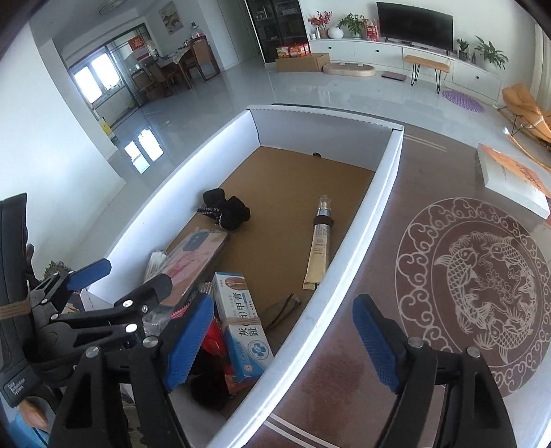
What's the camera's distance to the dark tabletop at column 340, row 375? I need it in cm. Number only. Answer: 19.4
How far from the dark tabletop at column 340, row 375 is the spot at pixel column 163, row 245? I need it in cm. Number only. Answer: 35.7
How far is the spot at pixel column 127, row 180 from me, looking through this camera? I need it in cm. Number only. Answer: 198.4
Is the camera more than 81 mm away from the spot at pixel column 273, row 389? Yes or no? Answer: yes
